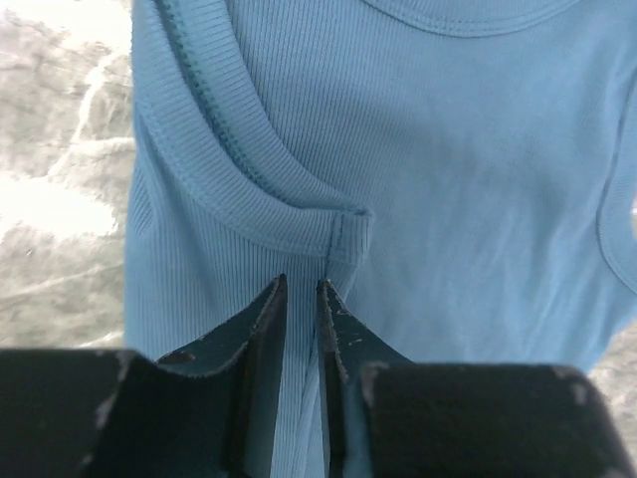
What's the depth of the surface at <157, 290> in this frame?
5.8 in
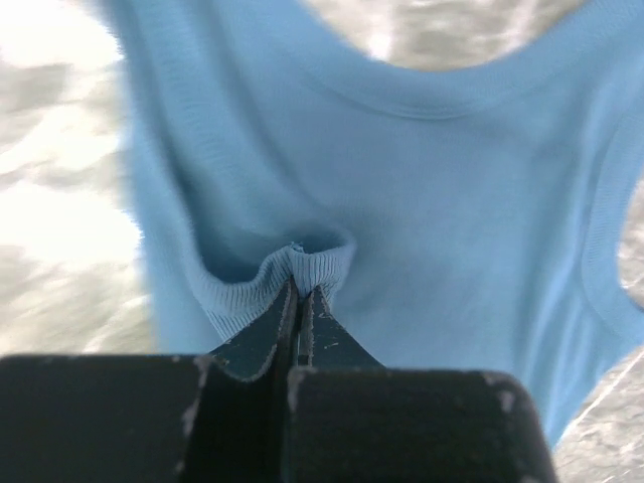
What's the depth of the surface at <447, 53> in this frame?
6.5 in
